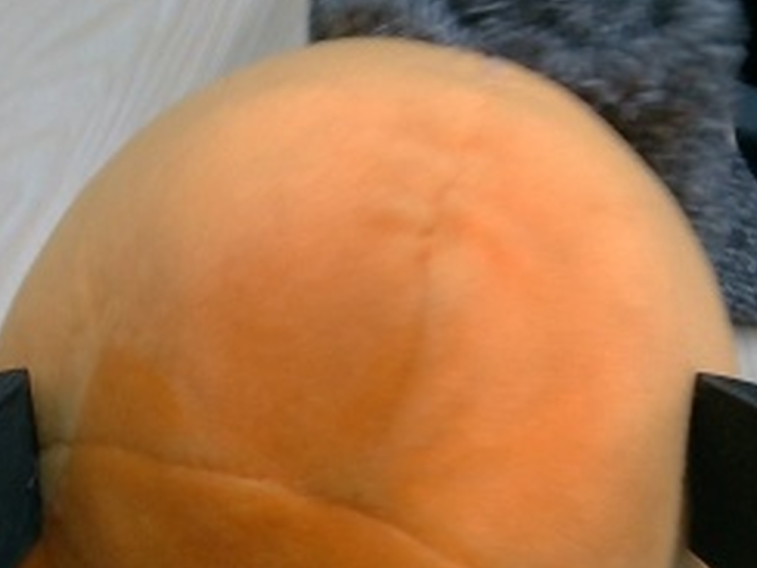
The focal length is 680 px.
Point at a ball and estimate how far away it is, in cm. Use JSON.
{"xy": [367, 364], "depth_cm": 7.6}
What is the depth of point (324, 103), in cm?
8.6
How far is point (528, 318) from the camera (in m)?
0.078
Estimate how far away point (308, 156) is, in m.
0.082
